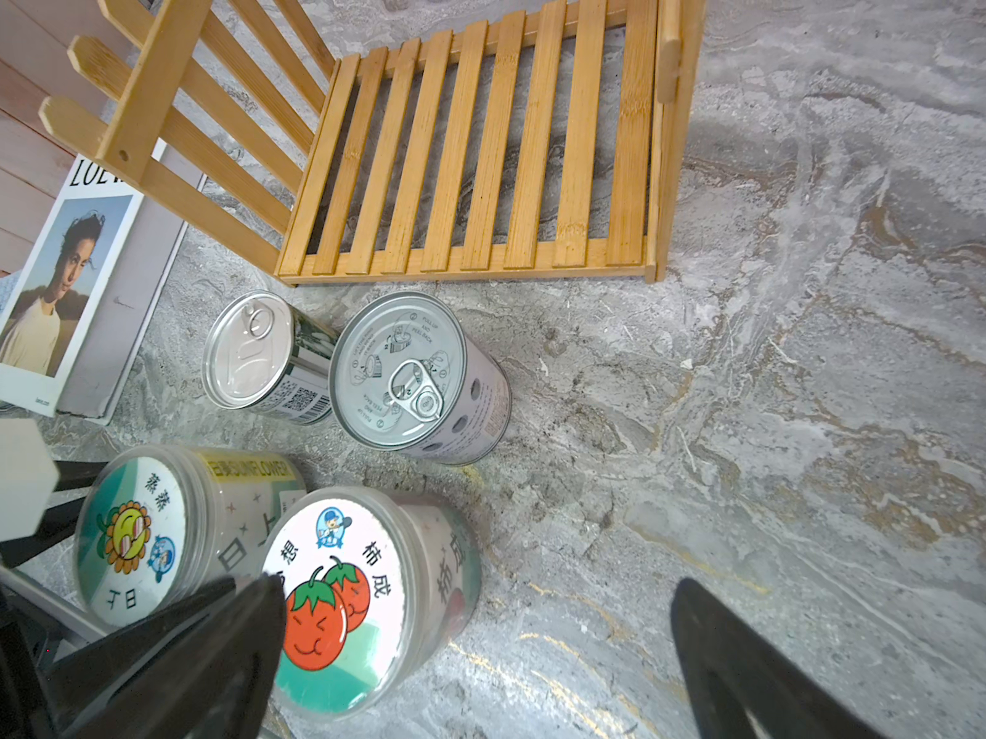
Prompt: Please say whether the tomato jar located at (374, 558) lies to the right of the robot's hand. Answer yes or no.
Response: no

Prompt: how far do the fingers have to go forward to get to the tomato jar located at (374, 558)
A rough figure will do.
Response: 6 cm

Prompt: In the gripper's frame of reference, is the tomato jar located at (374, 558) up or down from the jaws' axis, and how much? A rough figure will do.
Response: down by 6 cm

